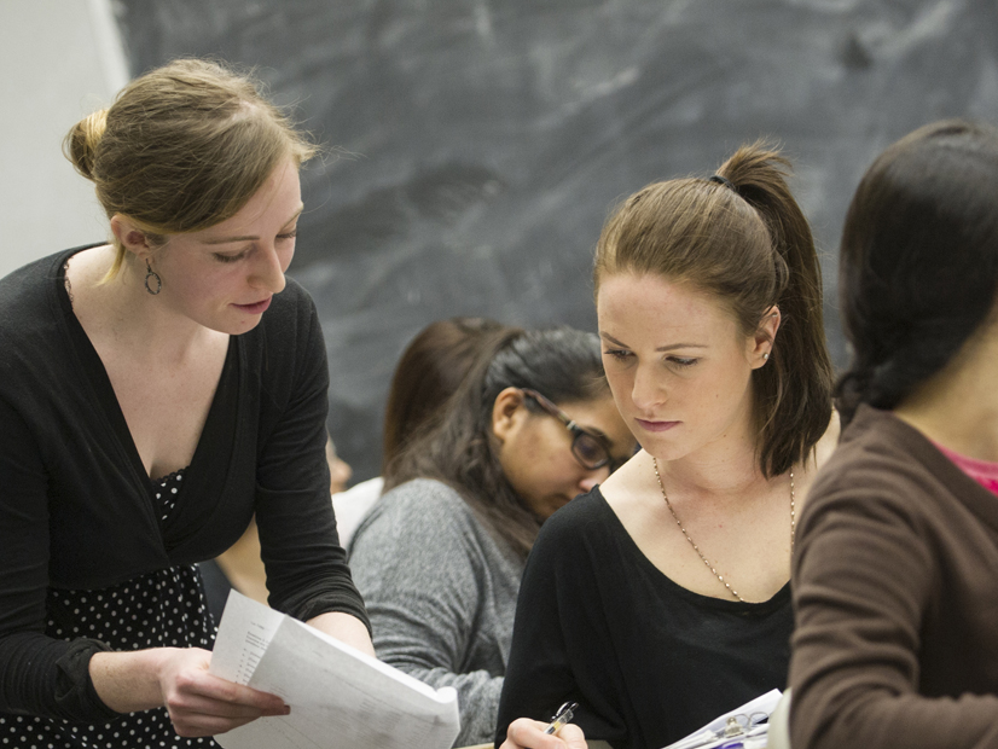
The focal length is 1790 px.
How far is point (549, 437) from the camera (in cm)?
210.1
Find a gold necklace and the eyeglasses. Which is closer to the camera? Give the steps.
Gold necklace: pixel (696, 546), depth ≈ 157.1 cm
Eyeglasses: pixel (581, 436), depth ≈ 208.8 cm
Compare the depths: 157.1 < 208.8
Answer: gold necklace
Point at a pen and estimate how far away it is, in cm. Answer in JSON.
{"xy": [549, 731], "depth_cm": 145.3}
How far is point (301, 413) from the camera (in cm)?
163.4
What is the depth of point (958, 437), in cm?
116.3
